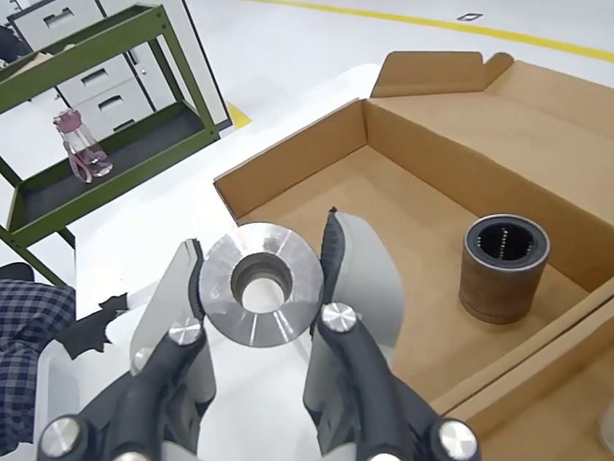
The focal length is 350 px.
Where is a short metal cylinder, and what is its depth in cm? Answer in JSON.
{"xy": [493, 299], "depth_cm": 24.3}
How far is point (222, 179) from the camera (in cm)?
41.0
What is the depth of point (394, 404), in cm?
6.9
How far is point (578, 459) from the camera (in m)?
0.19
